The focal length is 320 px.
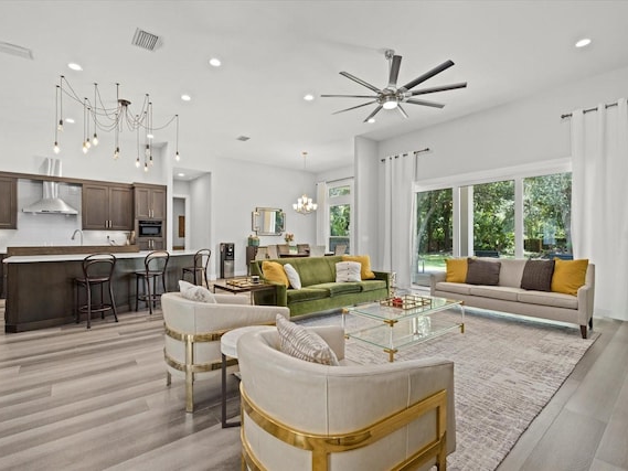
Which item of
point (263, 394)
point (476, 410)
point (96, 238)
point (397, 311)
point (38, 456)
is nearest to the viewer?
point (263, 394)

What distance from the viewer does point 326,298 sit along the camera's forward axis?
4.76 meters

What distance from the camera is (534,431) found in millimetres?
2043

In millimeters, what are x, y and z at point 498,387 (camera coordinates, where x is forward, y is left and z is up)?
(2602, -1483, -1226)

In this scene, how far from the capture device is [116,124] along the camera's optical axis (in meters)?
6.42

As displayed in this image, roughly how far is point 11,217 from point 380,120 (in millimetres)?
7726

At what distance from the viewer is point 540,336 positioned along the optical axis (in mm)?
3867

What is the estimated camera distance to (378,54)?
4.14 metres

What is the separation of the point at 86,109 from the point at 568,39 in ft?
24.5

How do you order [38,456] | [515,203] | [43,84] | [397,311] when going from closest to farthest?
[38,456], [397,311], [43,84], [515,203]

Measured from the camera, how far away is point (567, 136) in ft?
16.7

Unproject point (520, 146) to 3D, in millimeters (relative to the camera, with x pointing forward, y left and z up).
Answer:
(5602, -3573, 1549)

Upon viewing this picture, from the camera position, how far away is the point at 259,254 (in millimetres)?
8960

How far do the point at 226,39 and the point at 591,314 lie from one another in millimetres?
5439

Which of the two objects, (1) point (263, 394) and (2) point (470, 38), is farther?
(2) point (470, 38)

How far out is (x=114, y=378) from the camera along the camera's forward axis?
2.77m

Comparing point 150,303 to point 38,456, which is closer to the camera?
point 38,456

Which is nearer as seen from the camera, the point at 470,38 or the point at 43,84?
the point at 470,38

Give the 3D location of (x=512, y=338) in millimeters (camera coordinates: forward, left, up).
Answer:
(3830, -2351, -1216)

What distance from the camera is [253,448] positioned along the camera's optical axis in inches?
54.2

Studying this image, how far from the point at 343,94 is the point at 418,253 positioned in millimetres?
3833

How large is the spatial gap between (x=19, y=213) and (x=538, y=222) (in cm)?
1006

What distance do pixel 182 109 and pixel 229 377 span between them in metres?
4.98
